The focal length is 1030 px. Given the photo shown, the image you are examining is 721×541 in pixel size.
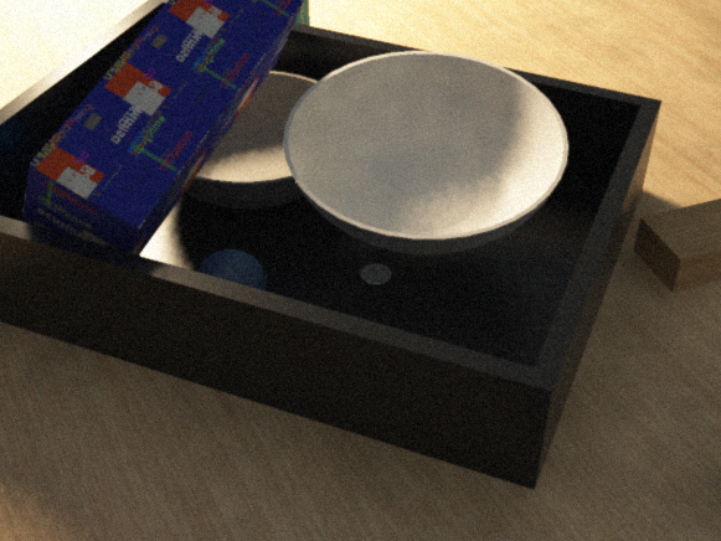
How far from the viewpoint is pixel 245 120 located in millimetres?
786

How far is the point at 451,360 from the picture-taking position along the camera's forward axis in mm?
508

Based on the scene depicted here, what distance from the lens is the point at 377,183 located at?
687 millimetres

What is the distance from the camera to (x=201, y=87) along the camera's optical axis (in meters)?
0.623

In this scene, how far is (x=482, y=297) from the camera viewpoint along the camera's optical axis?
0.654 metres

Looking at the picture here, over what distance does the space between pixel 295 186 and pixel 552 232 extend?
17.9 cm

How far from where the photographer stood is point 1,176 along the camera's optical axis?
2.250ft

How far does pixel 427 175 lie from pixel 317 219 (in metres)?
0.084

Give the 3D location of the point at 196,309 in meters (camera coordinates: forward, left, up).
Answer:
(0.559, 0.088, -0.021)

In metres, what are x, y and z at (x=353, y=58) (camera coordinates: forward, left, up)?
(0.771, 0.005, 0.158)

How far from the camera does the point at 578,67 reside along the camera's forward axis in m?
0.894

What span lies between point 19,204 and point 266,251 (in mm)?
172

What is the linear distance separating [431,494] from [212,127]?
24.9cm

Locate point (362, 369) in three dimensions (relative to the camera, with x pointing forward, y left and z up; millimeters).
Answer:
(535, -1, -51)

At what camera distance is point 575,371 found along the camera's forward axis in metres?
0.593

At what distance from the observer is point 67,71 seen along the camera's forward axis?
0.725 meters

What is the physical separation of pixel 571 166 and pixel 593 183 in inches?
0.81
